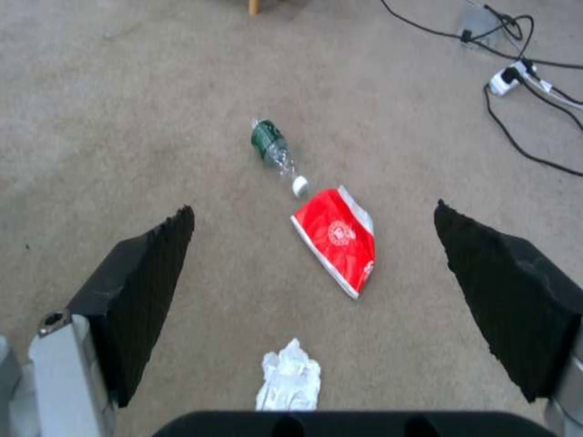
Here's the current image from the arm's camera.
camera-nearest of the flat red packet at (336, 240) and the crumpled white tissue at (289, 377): The crumpled white tissue
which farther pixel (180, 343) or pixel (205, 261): Pixel (205, 261)
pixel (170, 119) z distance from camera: 72.4cm
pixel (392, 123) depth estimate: 79.9cm
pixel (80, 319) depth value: 6.7cm
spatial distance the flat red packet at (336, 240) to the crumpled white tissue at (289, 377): 19.9cm
